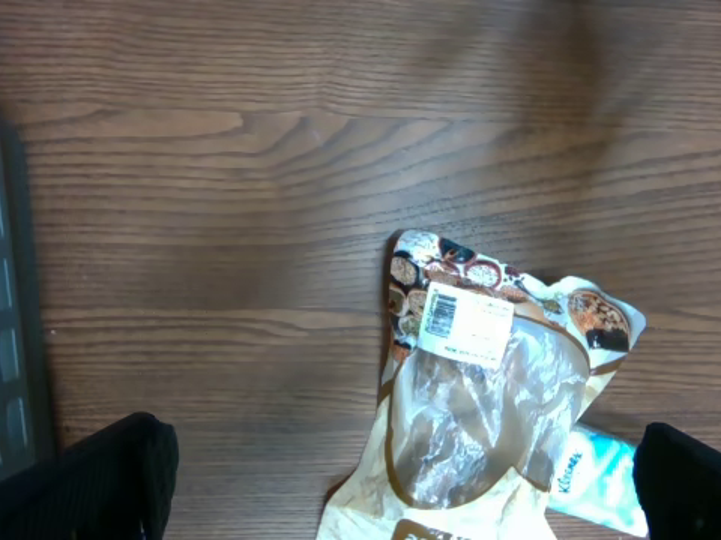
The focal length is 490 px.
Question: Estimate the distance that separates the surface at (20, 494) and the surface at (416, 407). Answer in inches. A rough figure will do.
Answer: Around 9 in

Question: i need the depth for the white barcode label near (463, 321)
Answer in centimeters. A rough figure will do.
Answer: Around 27 cm

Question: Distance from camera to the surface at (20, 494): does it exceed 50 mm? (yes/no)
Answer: Yes

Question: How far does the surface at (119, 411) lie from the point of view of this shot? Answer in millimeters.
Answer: Around 314 mm

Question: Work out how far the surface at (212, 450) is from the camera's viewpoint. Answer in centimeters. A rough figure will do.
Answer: Around 32 cm

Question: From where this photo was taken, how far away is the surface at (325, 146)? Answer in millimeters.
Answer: Around 309 mm

